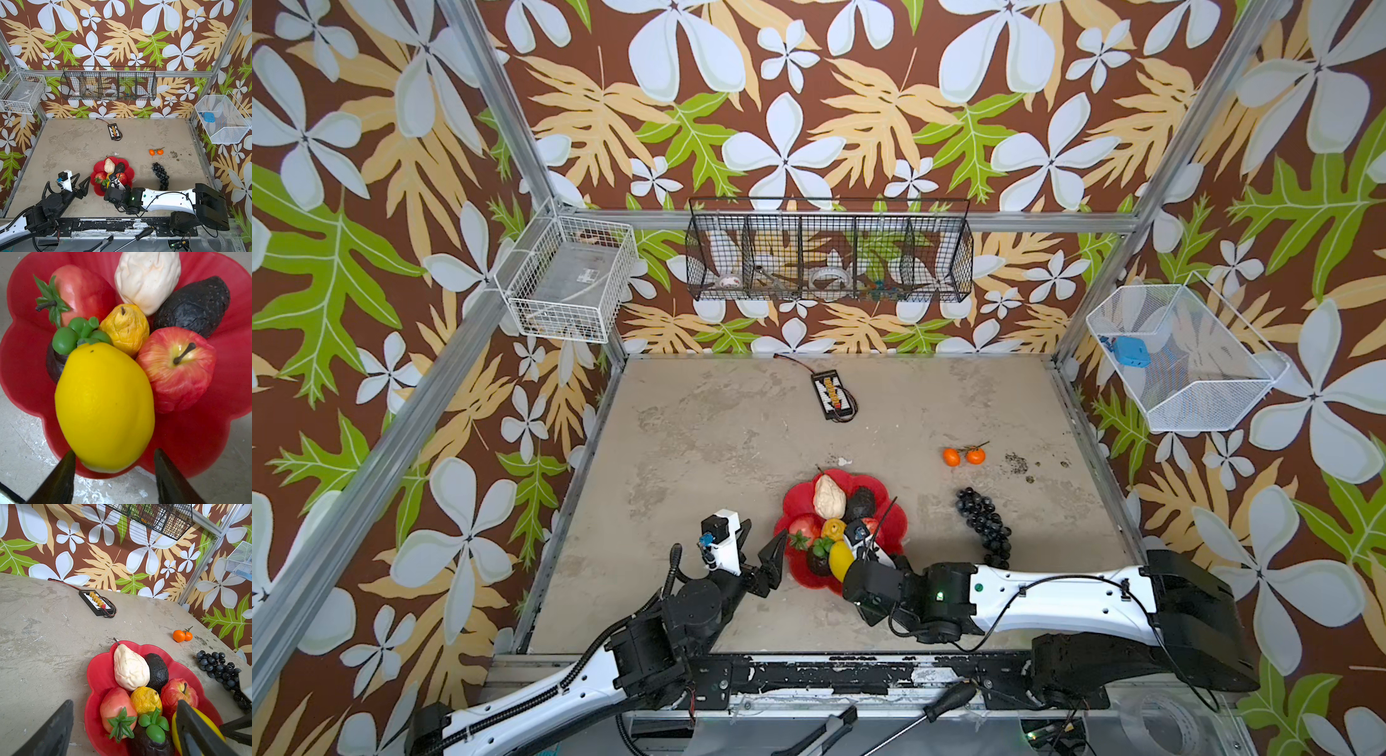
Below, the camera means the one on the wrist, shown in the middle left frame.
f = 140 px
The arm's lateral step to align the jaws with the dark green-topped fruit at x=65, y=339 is 3.7 cm left.
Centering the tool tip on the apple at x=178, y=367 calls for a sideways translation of 4.9 cm right.
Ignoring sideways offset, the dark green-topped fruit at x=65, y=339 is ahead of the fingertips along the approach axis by 5.3 cm.
